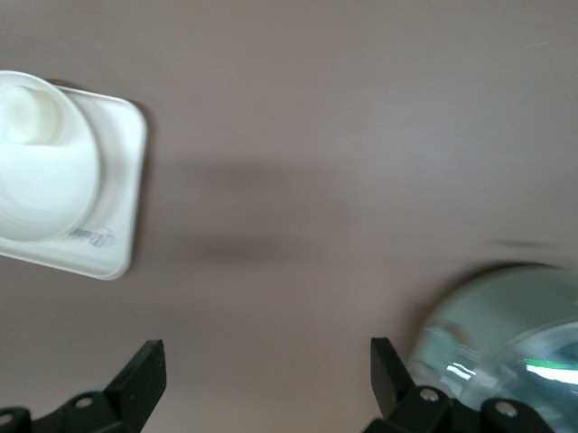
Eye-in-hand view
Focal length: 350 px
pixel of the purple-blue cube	not in view
pixel of the tray	112,198
sensor-to-point at 414,415 distance	95mm
lens-to-point at 266,341 distance	434mm
